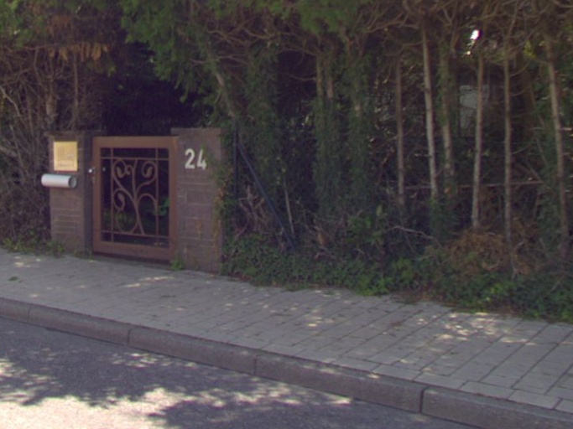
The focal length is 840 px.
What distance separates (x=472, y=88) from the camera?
7.12m

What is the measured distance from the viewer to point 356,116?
23.1 feet

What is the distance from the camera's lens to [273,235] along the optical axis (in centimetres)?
746

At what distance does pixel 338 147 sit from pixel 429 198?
873 mm

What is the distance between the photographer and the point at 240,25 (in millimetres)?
7210

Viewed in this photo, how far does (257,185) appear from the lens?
767 cm

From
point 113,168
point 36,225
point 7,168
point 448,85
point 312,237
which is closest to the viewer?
point 448,85

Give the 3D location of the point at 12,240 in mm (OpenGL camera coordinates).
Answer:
(-3034, -313, -9031)

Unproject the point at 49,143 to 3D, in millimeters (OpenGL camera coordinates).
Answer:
(-2496, 705, -8568)

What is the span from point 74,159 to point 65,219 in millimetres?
616

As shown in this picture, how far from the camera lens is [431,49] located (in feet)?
22.2

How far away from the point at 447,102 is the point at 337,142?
972mm

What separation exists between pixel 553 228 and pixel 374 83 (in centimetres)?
170

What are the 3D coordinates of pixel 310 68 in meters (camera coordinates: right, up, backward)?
(0.24, 1.42, -8.48)

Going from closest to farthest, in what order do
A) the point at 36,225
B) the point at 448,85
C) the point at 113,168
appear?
1. the point at 448,85
2. the point at 113,168
3. the point at 36,225

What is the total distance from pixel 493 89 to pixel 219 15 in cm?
238

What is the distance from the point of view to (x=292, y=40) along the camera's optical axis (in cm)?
702

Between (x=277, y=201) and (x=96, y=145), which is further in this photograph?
(x=96, y=145)

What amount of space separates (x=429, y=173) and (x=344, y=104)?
0.93 metres

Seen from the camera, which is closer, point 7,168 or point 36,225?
point 36,225

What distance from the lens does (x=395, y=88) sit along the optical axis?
283 inches

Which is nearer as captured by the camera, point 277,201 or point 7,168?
point 277,201

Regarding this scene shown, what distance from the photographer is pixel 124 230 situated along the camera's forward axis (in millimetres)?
9986
